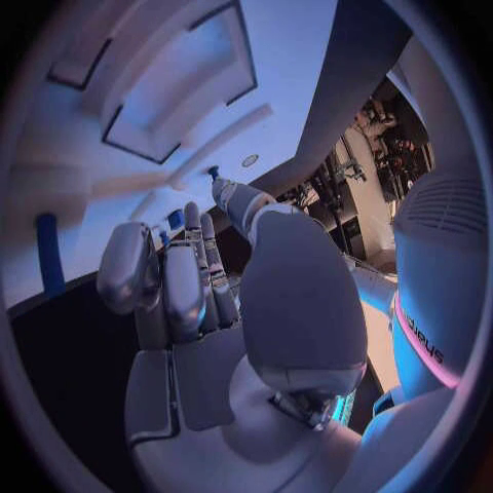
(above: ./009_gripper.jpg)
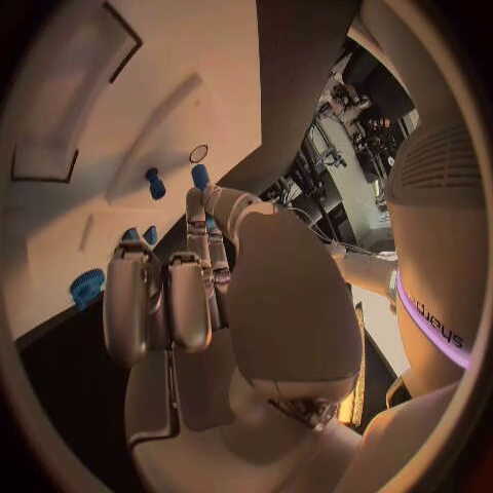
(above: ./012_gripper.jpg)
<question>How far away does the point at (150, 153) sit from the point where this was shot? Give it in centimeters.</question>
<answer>8.2</answer>
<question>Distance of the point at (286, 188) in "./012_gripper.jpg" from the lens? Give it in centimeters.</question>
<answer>130.0</answer>
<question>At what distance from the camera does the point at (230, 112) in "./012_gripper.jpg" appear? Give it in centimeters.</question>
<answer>10.8</answer>
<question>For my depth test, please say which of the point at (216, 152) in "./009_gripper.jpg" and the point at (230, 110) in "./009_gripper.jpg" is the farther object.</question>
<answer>point at (216, 152) in "./009_gripper.jpg"</answer>
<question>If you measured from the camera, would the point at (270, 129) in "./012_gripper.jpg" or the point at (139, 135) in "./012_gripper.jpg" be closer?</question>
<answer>point at (139, 135) in "./012_gripper.jpg"</answer>
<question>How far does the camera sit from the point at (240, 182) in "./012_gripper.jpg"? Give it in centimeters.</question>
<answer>30.8</answer>
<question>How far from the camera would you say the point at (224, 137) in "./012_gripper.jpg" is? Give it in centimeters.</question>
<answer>13.5</answer>
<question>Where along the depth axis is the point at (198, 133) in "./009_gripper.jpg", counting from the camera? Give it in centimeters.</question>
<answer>8.5</answer>
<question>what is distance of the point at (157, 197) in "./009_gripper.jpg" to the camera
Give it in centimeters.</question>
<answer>12.7</answer>
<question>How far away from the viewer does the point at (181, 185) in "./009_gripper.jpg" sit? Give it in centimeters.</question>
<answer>13.2</answer>
